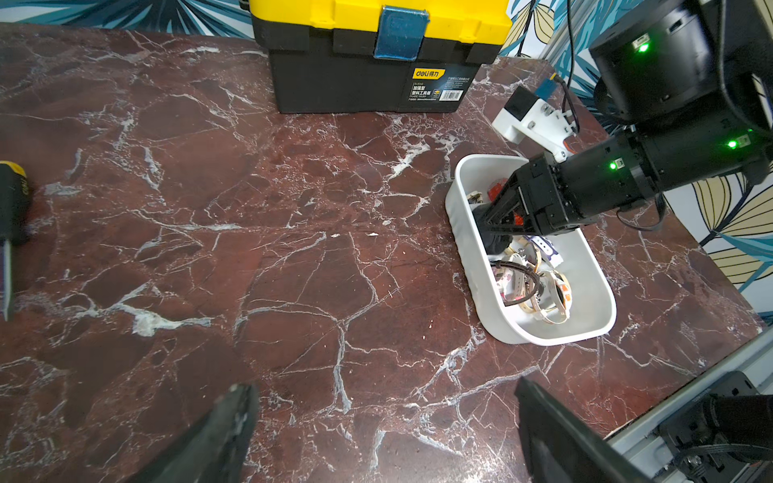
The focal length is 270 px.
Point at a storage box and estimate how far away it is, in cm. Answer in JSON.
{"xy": [358, 56], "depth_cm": 37.0}
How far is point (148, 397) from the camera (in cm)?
23.4
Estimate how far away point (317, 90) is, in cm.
39.8
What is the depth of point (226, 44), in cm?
46.2
